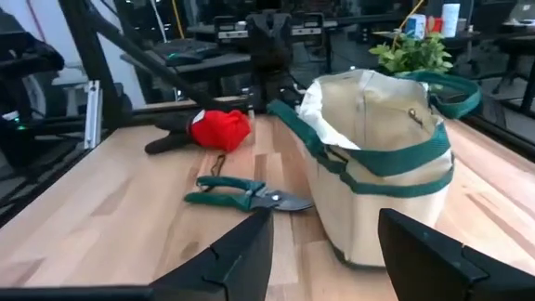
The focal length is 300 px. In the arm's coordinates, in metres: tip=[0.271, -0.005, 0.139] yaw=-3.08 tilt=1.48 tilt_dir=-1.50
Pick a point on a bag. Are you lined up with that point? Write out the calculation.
Bag: pixel (401, 219)
Going straight down, the gripper lands: below the picture
Gap right in the picture ~ 0.020 m
Gap up in the picture ~ -0.012 m (as if seen from straight overhead; perspective puts the point's pixel above the landing spot)
Picture right, in the arm's axes = (cos(yaw), sin(yaw)) = (cos(-3.08), sin(-3.08)) = (-0.998, -0.062)
Picture up, in the arm's axes = (-sin(yaw), cos(yaw)) = (0.062, -0.998)
Move = gap right * picture right + gap up * picture up = 0.020 * (-0.998, -0.062) + (-0.012) * (0.062, -0.998) = (-0.021, 0.011) m
New position = tip + move = (0.271, -0.005) + (-0.021, 0.011) = (0.250, 0.006) m
Distance to move = sqrt((-0.021)**2 + 0.011**2) = 0.024 m
Lined up (within 0.02 m)? 0.024 >= 0.02, so no
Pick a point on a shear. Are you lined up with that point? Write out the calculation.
Shear: pixel (232, 200)
Going straight down, the gripper lands: below the picture
Gap right in the picture ~ -0.111 m
Gap up in the picture ~ 0.234 m
Picture right, in the arm's axes = (cos(yaw), sin(yaw)) = (cos(-3.08), sin(-3.08)) = (-0.998, -0.062)
Picture up, in the arm's axes = (-sin(yaw), cos(yaw)) = (0.062, -0.998)
Move = gap right * picture right + gap up * picture up = -0.111 * (-0.998, -0.062) + 0.234 * (0.062, -0.998) = (0.125, -0.227) m
New position = tip + move = (0.271, -0.005) + (0.125, -0.227) = (0.396, -0.232) m
Distance to move = sqrt(0.125**2 + (-0.227)**2) = 0.259 m
Lined up (within 0.02 m)? 0.259 >= 0.02, so no
